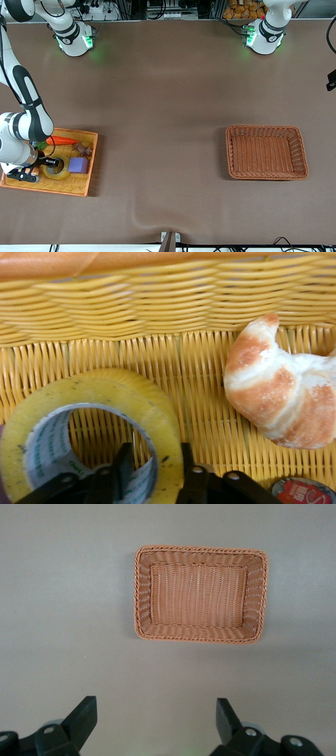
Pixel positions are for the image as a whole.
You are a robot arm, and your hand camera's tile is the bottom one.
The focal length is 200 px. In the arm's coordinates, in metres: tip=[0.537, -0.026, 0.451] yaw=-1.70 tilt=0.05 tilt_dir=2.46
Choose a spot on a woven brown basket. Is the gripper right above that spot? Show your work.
Woven brown basket: at (200, 638)
Where the gripper would land: (169, 636)
Error right in the picture ≈ 0.086 m
Error up in the picture ≈ -0.007 m
Picture right, in the arm's axes = (cos(yaw), sin(yaw)) = (cos(-1.70), sin(-1.70)) = (-0.129, -0.992)
Picture up, in the arm's axes = (-sin(yaw), cos(yaw)) = (0.992, -0.129)
Move = error right * picture right + error up * picture up = 0.086 * (-0.129, -0.992) + (-0.007) * (0.992, -0.129) = (-0.018, -0.084) m
Target = tip + move = (0.537, -0.026) + (-0.018, -0.084) = (0.519, -0.110) m
Length of the move = sqrt((-0.018)^2 + (-0.084)^2) = 0.086 m
Lined up (within 0.02 m)? 0.086 >= 0.02, so no
